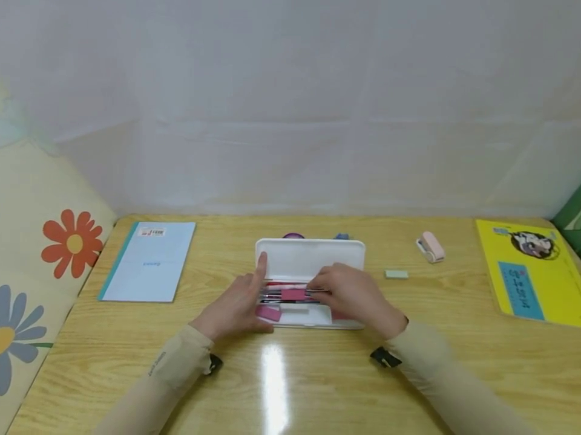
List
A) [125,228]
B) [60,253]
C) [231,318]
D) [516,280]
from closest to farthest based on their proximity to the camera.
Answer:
[231,318], [60,253], [516,280], [125,228]

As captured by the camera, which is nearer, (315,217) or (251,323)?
(251,323)

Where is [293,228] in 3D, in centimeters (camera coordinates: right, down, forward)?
(0.7, 2.7, 67.7)

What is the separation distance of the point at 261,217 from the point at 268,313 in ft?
0.839

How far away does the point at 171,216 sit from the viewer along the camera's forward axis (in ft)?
2.233

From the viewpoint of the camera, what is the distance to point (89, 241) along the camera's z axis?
58.3cm

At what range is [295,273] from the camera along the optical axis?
562mm

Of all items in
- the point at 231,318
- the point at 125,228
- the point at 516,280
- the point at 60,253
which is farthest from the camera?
the point at 125,228

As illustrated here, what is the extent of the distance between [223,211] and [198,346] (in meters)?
0.356

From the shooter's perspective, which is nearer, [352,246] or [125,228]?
[352,246]

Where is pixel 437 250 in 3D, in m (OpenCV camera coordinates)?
(0.294, 0.073, 0.608)

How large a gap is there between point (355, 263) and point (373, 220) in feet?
0.577

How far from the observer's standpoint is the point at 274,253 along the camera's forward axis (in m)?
0.558

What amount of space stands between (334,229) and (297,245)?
0.485 ft

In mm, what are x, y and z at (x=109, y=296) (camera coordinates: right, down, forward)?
(-342, 165, 540)

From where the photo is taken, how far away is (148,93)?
46.8cm

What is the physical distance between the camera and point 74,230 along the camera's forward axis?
546 mm

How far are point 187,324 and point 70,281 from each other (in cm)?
29.0

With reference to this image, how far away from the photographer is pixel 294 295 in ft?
1.807

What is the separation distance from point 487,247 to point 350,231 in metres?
0.279

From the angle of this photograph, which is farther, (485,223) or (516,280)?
(485,223)

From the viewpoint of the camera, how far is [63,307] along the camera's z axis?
0.518 metres

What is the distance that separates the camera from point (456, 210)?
2.228 feet
